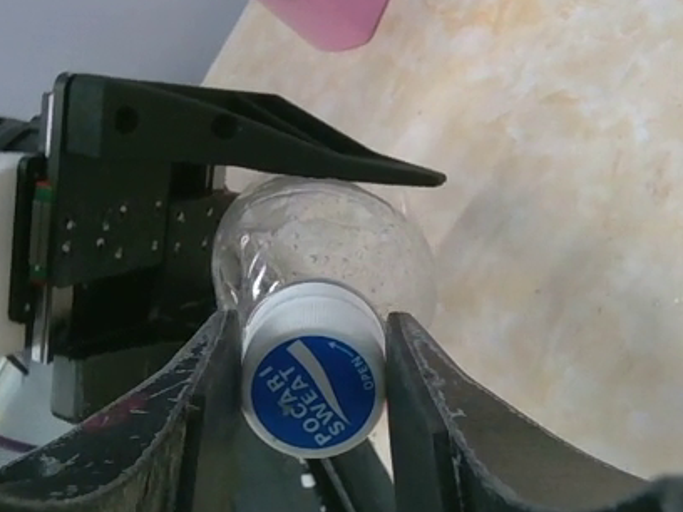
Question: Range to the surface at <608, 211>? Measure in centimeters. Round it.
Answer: about 29 cm

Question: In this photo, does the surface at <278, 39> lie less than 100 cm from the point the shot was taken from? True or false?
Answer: true

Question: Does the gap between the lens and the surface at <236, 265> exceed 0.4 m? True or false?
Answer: false

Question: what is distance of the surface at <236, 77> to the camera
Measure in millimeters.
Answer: about 636 mm

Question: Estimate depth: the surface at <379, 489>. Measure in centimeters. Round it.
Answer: about 34 cm

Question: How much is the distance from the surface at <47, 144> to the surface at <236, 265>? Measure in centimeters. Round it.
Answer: about 6 cm

